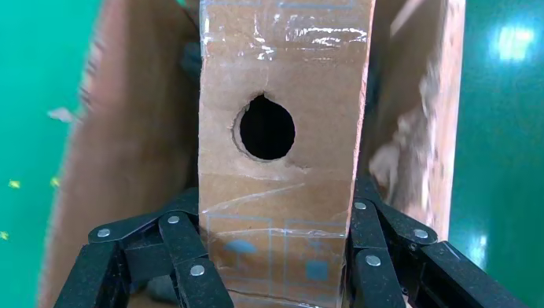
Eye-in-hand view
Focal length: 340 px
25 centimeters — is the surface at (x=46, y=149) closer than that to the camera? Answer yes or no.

no

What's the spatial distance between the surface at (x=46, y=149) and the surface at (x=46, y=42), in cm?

Just about 15.7 centimeters.

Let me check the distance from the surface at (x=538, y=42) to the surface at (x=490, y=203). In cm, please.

Roughly 23.0 centimeters.

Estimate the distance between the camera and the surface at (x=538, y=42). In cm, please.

Somewhere near 46.2 centimeters.

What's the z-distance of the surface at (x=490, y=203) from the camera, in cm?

Close to 46.3 centimeters.

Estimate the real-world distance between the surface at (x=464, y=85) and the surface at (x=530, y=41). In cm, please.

It's about 10.5 centimeters.

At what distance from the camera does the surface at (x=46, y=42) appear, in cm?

Around 49.9 centimeters.

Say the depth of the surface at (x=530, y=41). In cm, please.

Depth: 46.3 centimeters.

